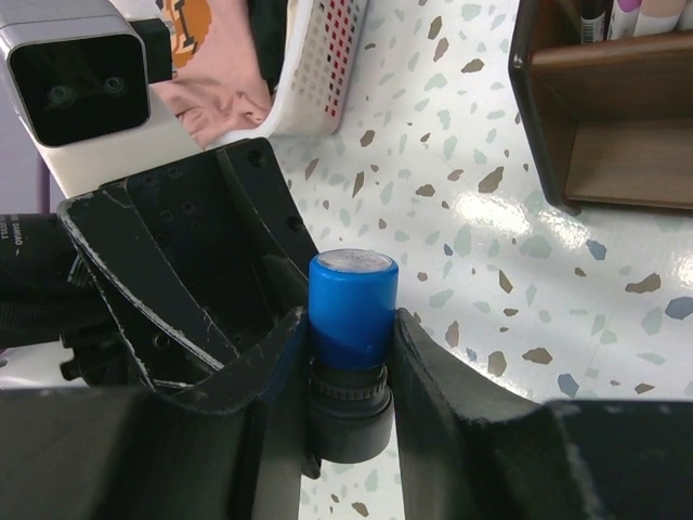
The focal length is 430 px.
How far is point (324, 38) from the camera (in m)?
0.374
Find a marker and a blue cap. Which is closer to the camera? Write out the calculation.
Marker: pixel (596, 33), depth ≈ 19.7 cm
Blue cap: pixel (352, 282), depth ≈ 11.8 cm
Comparison: 11.8 < 19.7
Answer: blue cap
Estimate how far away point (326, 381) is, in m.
0.128
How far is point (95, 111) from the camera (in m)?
0.158
